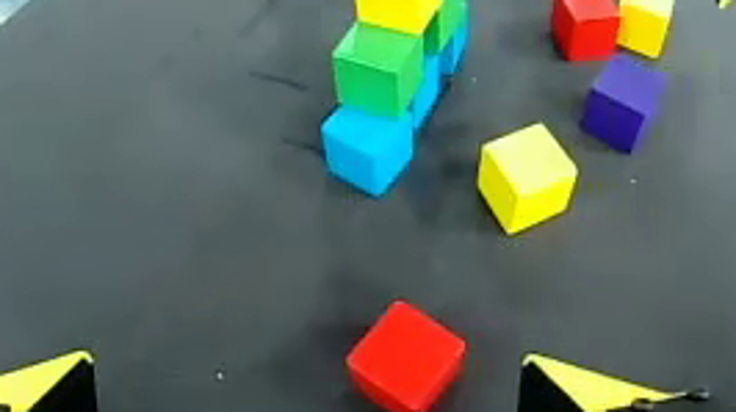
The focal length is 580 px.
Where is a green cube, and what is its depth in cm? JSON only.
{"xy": [377, 67], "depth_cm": 23.6}
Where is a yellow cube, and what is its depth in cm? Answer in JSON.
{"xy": [527, 167], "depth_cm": 22.7}
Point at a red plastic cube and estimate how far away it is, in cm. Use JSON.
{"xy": [408, 358], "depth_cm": 18.7}
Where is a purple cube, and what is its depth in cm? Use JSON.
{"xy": [623, 98], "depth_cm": 24.0}
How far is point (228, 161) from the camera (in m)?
0.294
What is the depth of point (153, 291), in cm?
25.2
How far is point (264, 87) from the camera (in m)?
0.324
